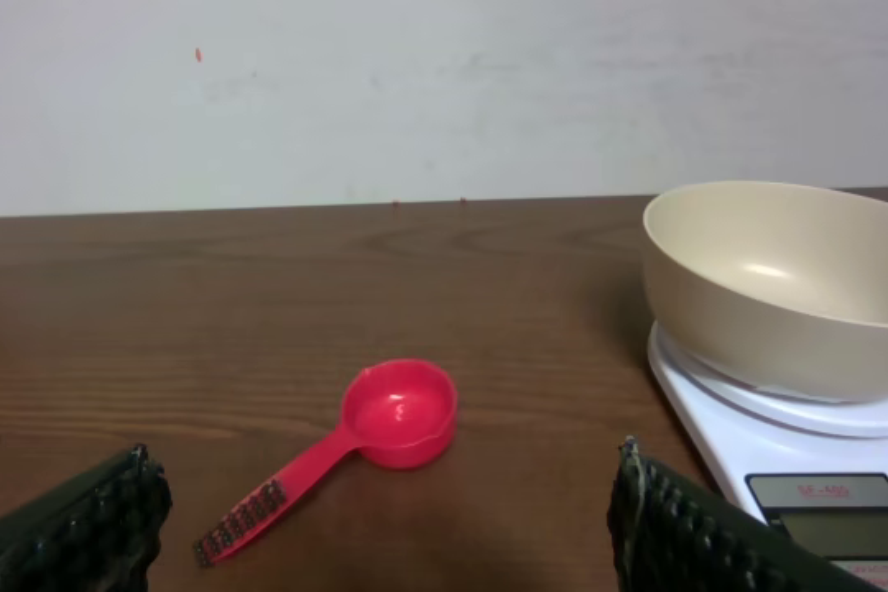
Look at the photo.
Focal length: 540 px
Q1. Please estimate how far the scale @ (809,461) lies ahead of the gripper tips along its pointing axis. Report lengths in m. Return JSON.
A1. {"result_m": 0.13}

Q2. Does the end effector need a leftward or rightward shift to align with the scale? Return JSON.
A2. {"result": "right"}

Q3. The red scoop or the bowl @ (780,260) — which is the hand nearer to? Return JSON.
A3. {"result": "red scoop"}

